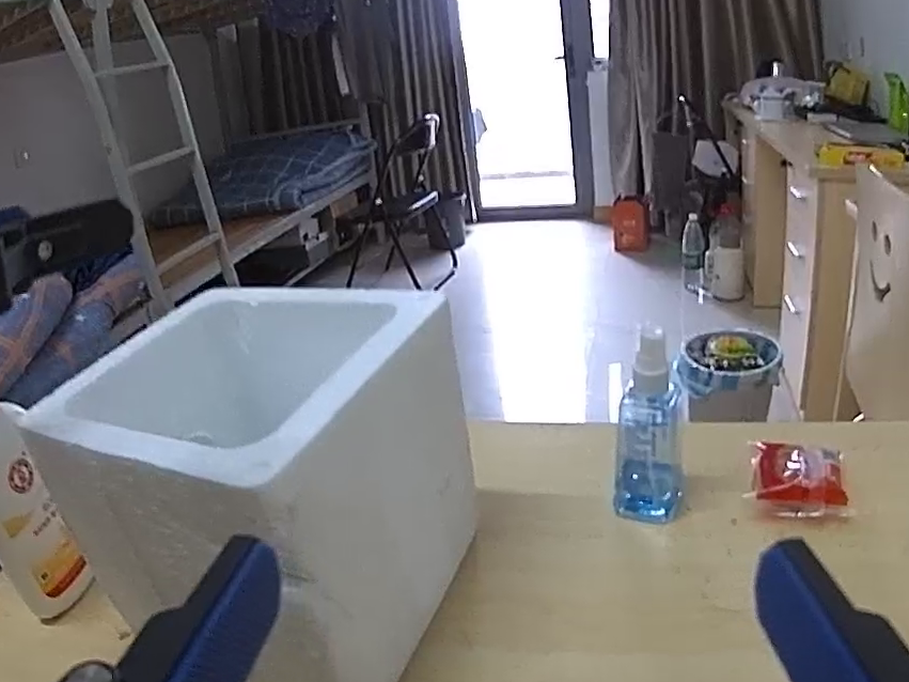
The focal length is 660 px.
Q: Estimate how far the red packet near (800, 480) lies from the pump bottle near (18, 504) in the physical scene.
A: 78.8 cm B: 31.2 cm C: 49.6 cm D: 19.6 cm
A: C: 49.6 cm
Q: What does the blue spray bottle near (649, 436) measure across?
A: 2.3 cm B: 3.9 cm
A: B: 3.9 cm
